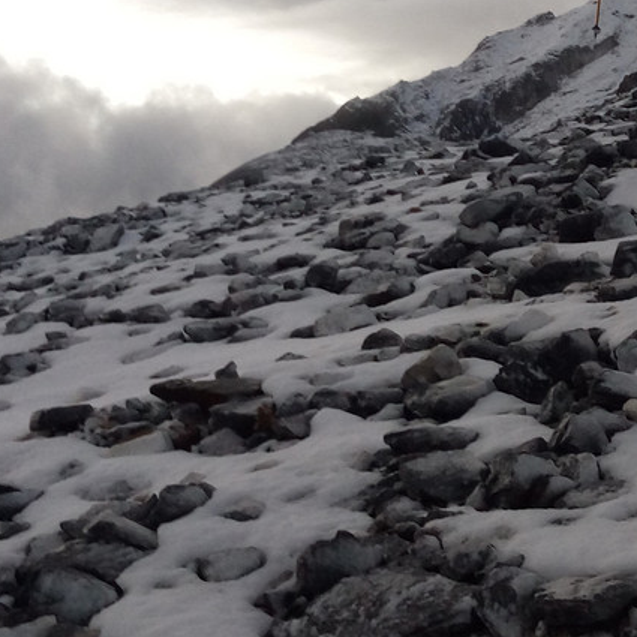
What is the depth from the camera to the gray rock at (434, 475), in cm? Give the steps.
Edge pixels: (399, 480), (481, 476)
Actual size across the line of sight ≈ 33.8 cm
Size in pixels = √((481 − 399)² + (480 − 476)²) = 82 px
Focal length ≈ 1070 px
Distance = focal length × actual size ÷ size in pixels = 1070 × 33.8 ÷ 82 = 441.0 cm
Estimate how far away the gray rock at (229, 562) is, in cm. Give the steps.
Edge pixels: (195, 572), (264, 554)
Actual size across the line of sight ≈ 27.5 cm
Size in pixels = √((264 − 195)² + (572 − 554)²) = 71 px
Distance = focal length × actual size ÷ size in pixels = 1070 × 27.5 ÷ 71 = 414.4 cm
